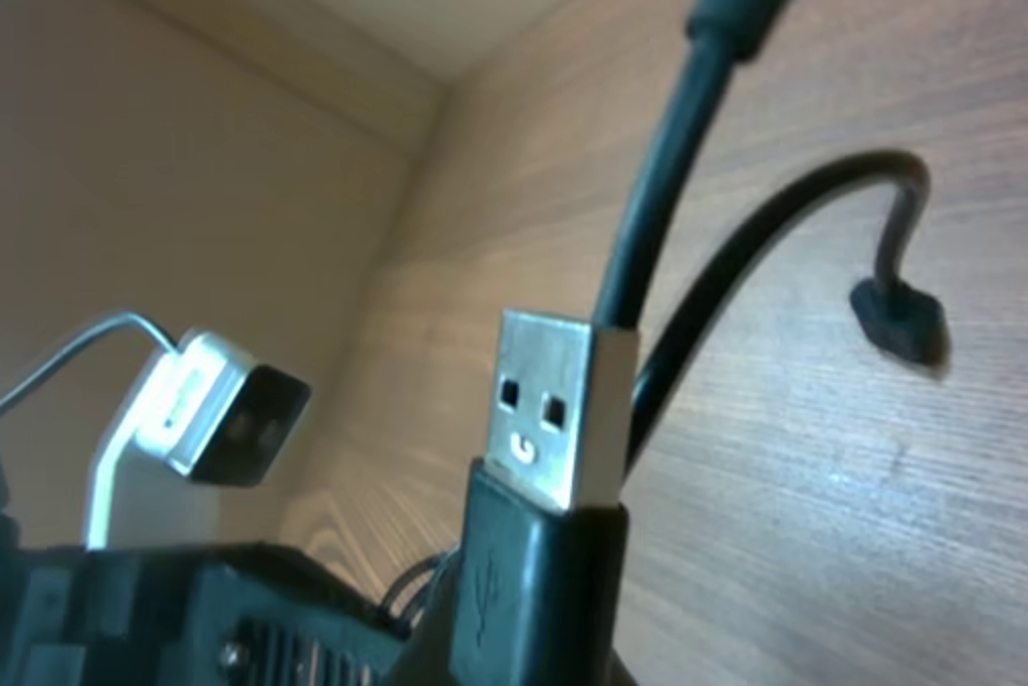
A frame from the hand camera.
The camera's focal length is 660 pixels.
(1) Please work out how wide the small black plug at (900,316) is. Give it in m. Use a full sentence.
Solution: The estimated width of the small black plug at (900,316) is 0.026 m.
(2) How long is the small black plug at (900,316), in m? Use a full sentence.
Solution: A ruler laid along the small black plug at (900,316) would read about 0.040 m.
